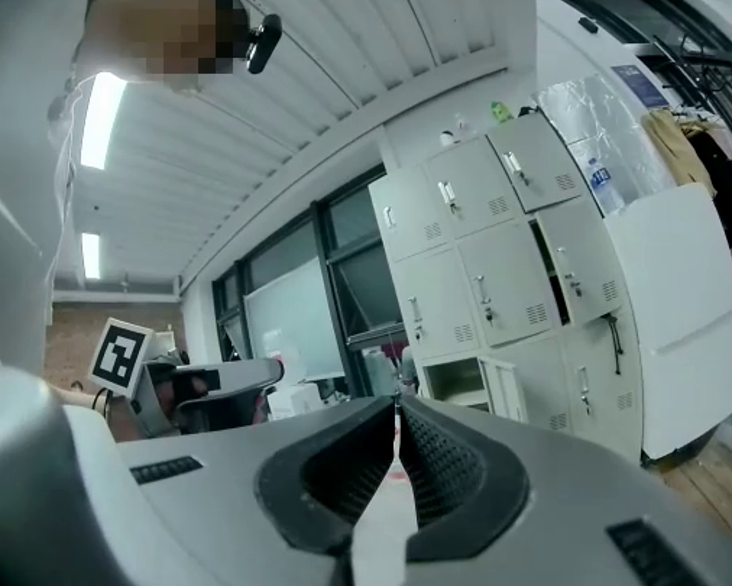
For this image, is the camera closer to the point at (258, 278) or not, when compared with the point at (544, 115)? Yes or no?
=> No.
Could you check if the point at (473, 374) is closer to the camera than 20 in? Yes or no?
=> No.
Need depth of the point at (527, 339) from the camera. I need it in inches.
=> That's 26.3 in.
What's the range from the camera to the point at (268, 314) in inches?
=> Close to 107.8 in.
What's the distance from my viewpoint to the point at (433, 392) in inches?
=> The camera is 35.0 in from the point at (433, 392).
dist the point at (268, 314) to the point at (527, 339) in inches?
=> I'd say 109.3 in.
What depth would a depth sensor at the camera report for the point at (301, 316) in inches?
=> 94.5 in from the camera.
